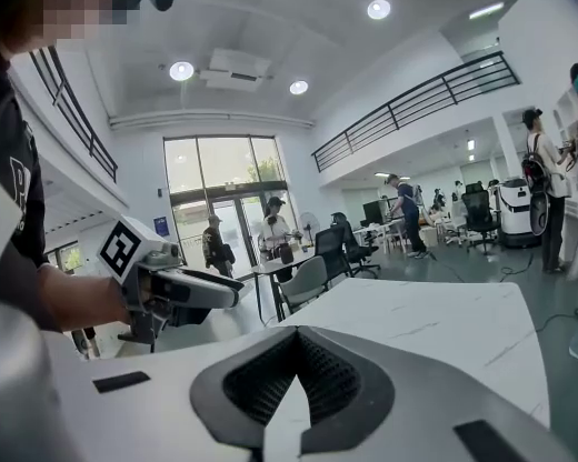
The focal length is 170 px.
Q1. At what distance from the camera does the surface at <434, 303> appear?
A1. About 37.5 cm from the camera.

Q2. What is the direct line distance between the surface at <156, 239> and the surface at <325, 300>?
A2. Best guess: 62.0 cm.

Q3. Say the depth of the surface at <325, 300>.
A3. 64.8 cm, roughly.

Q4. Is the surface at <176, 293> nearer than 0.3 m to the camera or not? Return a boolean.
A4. true

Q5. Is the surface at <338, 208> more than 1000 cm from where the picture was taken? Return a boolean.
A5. false

